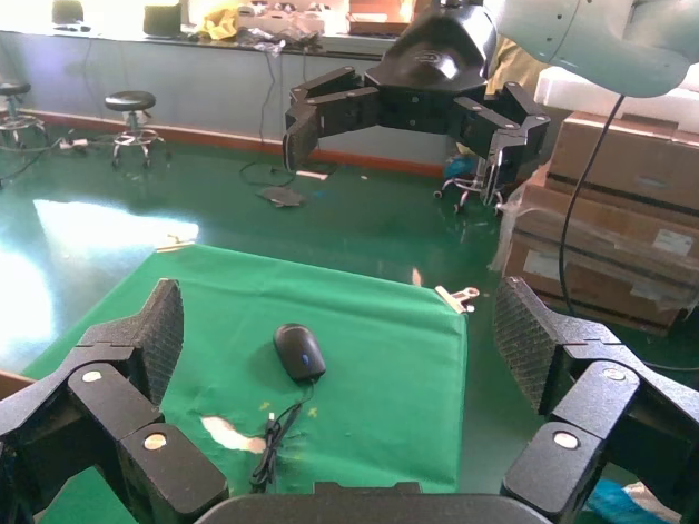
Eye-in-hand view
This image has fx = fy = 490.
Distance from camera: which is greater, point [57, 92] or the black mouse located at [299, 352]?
point [57, 92]
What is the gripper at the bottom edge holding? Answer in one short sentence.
The gripper isn't holding anything.
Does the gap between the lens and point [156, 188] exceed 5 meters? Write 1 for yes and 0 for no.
0
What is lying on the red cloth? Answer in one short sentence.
The cloth is green, not red, and a computer mouse with its cable is lying on it.
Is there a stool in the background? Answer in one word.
Yes
